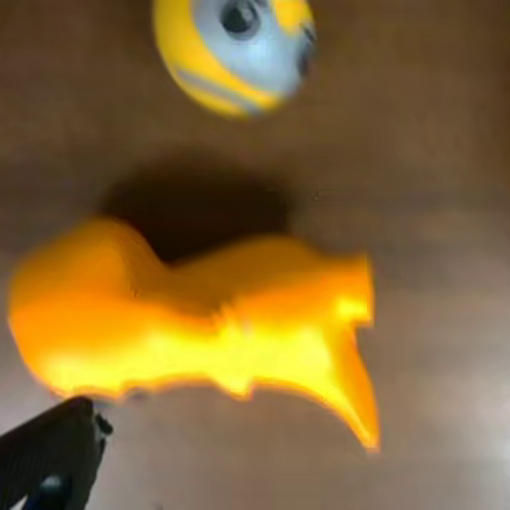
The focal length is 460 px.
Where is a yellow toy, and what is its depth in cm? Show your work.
Pixel: (234, 43)
Edges: (163, 58), (309, 58)
Size in the image = 309 - 163 = 146 px
Real size ~ 5.3 cm
Distance from the camera = focal length * real size / size in the image = 460 * 5.3 / 146 = 16.7 cm
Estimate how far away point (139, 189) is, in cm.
21.4
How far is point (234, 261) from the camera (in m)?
0.177
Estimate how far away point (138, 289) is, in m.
0.167
